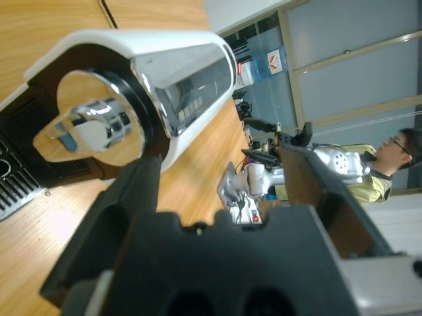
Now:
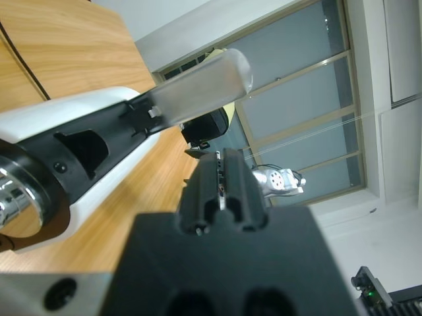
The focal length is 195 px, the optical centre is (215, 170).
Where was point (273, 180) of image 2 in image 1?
[337, 162]
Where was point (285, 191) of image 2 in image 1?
[348, 176]
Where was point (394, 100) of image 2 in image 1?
out of view
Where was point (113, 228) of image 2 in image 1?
[170, 183]
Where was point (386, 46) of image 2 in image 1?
out of view
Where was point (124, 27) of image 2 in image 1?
out of view
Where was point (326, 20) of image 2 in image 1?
out of view
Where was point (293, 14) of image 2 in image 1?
out of view
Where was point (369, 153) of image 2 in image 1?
out of view
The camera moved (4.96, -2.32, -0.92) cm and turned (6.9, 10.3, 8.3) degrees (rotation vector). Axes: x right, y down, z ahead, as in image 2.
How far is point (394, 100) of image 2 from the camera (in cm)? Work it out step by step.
In image 1: out of view, so can't triangulate
Estimated depth ≈ 217.8 cm
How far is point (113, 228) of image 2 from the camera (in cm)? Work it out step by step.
In image 1: (170, 183)
Lens distortion: small
Corrected for the turn = (170, 183) rotated by (-6.9, -10.3, -8.3) degrees = (134, 218)
Shift in x = 134 − 113 = 21 px
Pixels from centre = 134 − 215 = -81 px
Depth = (focal length × move right − pixels from centre × move ahead) ÷ shift = (195 × 4.96 − (-81) × (-0.92)) ÷ 21 = (967.2 − 74.52) ÷ 21 = 892.68 ÷ 21 = 42.5 cm
